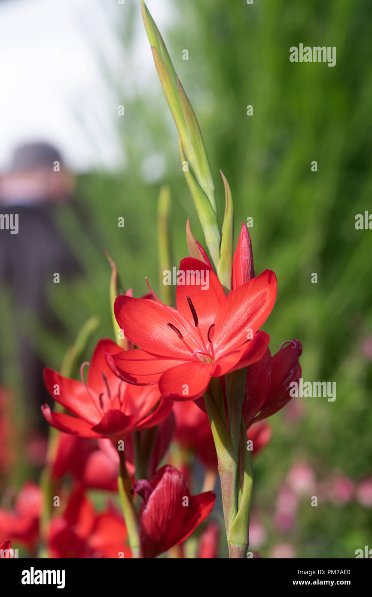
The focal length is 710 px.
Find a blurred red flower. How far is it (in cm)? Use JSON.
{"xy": [102, 401], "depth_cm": 26.1}
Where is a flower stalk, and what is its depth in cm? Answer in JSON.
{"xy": [128, 506], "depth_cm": 23.5}
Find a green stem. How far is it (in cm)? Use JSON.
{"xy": [223, 457], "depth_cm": 21.0}
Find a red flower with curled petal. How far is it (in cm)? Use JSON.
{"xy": [193, 331], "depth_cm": 23.5}
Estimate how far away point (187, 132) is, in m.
0.224
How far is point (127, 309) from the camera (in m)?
0.223
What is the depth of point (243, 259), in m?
0.220
